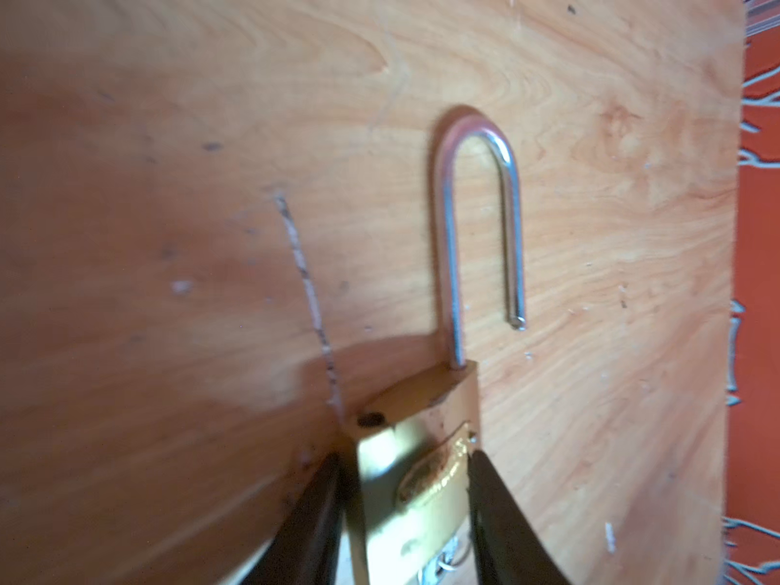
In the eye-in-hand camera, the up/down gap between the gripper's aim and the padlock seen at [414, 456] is 0.5 cm up.
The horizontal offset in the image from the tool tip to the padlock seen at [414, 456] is 0.4 cm right.
